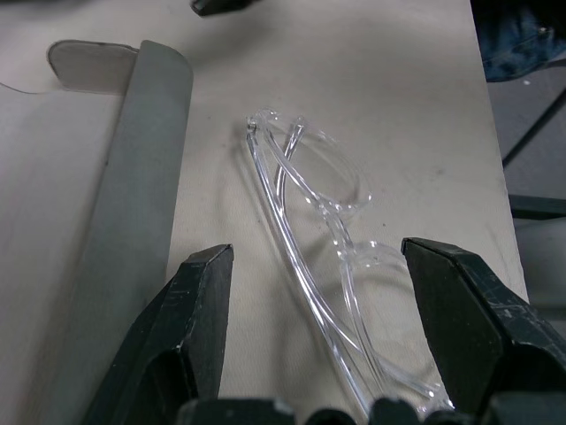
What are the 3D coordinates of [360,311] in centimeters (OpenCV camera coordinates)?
(2.8, 3.5, 12.7)

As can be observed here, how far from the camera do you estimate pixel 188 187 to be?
152 mm

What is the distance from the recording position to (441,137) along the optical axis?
0.174 metres

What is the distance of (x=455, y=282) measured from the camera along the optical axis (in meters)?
0.075

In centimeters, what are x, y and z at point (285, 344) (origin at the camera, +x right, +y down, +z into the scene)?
(0.1, 4.6, 12.3)

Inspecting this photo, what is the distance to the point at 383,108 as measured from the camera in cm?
18.3

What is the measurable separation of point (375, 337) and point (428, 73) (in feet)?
0.505

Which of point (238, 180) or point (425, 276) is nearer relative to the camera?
point (425, 276)

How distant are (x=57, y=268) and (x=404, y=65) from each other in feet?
0.662

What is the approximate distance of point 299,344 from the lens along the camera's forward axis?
0.123 m

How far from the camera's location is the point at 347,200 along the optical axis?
0.151 metres

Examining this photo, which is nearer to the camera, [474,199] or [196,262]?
[196,262]

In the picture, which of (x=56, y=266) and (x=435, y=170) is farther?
(x=435, y=170)

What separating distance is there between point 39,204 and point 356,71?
17.0 centimetres

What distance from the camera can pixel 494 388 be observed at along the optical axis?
2.52 inches

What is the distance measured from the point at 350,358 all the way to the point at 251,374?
3.4cm

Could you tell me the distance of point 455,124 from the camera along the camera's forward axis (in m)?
0.178
